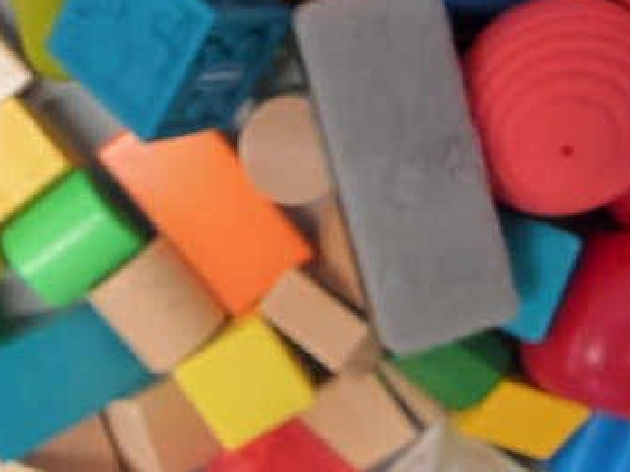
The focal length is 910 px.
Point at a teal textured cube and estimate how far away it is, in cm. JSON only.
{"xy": [169, 22], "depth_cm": 30.6}
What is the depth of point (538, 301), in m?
0.355
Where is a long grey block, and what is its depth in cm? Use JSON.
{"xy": [404, 158], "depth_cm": 32.3}
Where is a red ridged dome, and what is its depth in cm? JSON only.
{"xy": [567, 103], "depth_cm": 32.2}
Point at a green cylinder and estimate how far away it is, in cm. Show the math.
Location: (69, 234)
Edge pixels: (25, 279), (113, 204)
Size in pixels = √((113 - 25)² + (279 - 204)²) = 116 px
Physical size ≈ 4.8 cm
Distance = focal length × physical size / size in pixels = 910 × 4.8 / 116 = 37.7 cm
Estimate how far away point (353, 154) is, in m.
0.322
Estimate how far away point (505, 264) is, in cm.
33.2
